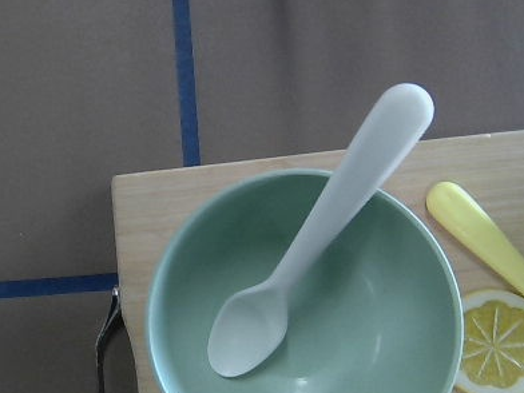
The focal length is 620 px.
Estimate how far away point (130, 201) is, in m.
0.35
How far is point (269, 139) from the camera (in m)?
0.36
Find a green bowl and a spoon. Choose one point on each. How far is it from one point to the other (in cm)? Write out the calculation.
Green bowl: at (358, 380), depth ≈ 30.1 cm
Spoon: at (247, 330), depth ≈ 30.8 cm
Offset across the image ≈ 5.8 cm
Depth offset = 30.8 - 30.1 = 0.7 cm
Total distance = √(offset across the image² + depth offset²) = √(5.8² + 0.7²) = 5.8 cm
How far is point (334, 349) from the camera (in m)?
0.31
